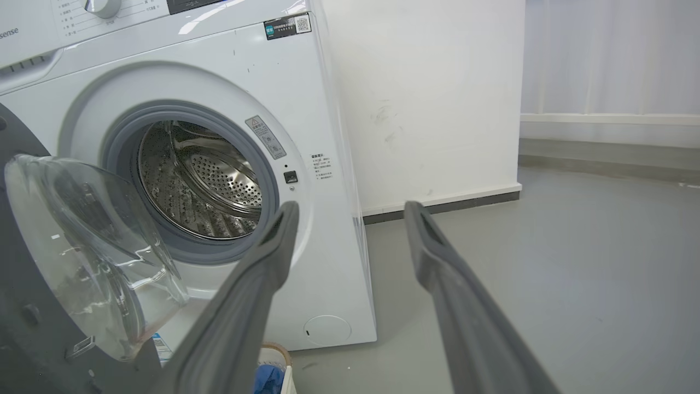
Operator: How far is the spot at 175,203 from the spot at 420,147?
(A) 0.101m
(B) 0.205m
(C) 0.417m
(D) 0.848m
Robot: D
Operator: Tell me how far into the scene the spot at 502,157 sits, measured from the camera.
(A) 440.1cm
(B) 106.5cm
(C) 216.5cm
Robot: B
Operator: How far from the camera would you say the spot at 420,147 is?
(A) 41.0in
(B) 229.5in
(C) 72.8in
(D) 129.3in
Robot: A
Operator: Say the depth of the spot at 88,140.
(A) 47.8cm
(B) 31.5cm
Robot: A
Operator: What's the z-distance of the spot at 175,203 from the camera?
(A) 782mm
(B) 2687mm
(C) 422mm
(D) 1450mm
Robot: A
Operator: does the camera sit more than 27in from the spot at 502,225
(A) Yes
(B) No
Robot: A
